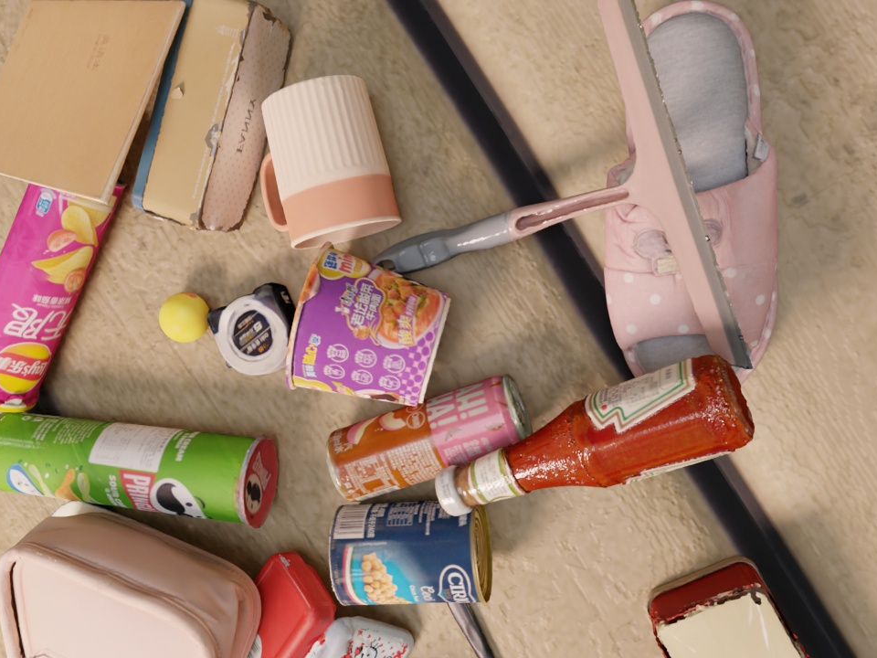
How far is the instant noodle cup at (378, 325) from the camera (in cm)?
60.3
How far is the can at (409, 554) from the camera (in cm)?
62.5
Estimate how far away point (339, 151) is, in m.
0.580
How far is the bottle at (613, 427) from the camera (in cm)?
54.3
